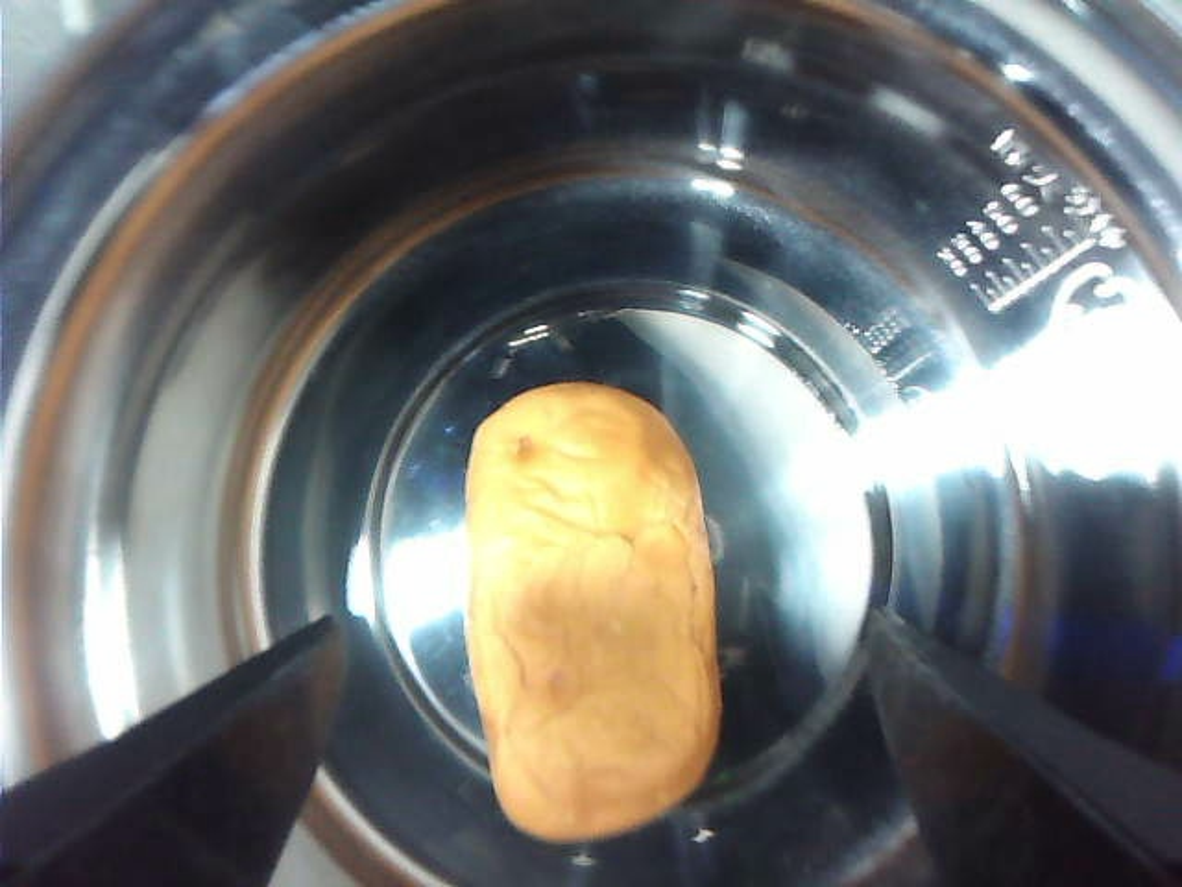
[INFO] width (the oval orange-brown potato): 4.7 centimeters.
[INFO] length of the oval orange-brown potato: 8.5 centimeters.
